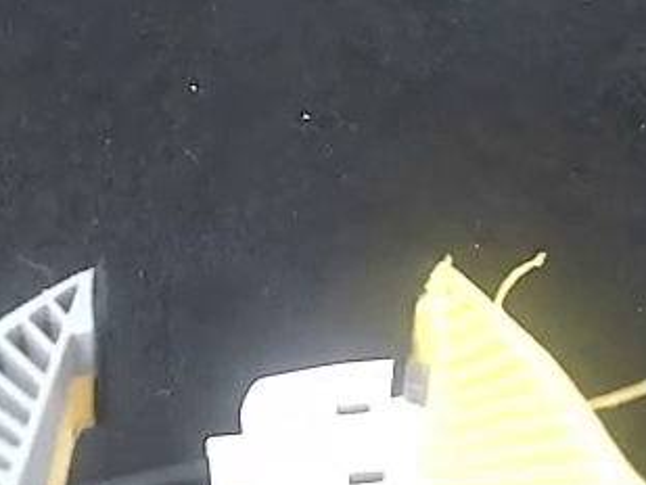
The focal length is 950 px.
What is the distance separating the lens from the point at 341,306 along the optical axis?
0.653 ft

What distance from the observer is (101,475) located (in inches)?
6.84

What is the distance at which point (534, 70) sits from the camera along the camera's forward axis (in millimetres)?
238

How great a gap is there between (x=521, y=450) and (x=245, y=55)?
0.480 feet

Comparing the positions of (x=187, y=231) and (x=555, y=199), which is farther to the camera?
(x=555, y=199)

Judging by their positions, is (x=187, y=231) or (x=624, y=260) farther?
(x=624, y=260)

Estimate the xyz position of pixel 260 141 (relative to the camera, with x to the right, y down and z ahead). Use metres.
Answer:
(-0.014, -0.023, 0.212)

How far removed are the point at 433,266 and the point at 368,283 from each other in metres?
0.015

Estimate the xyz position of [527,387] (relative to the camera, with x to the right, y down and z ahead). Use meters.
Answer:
(0.020, 0.014, 0.100)

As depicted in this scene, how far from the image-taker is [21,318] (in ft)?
0.354

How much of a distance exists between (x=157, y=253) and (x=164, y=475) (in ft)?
0.146

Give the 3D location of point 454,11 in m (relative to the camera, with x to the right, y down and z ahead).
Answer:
(0.033, -0.058, 0.241)

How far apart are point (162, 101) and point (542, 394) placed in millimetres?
134

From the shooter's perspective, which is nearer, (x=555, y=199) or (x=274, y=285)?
(x=274, y=285)

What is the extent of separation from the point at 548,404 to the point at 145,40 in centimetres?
14.9

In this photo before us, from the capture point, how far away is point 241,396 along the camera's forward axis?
18.6 cm

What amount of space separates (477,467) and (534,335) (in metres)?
0.116

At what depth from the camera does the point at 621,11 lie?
25.2cm

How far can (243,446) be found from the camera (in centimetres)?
17.0

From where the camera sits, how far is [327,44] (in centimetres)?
22.8

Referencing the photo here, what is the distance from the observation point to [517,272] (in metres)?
0.212
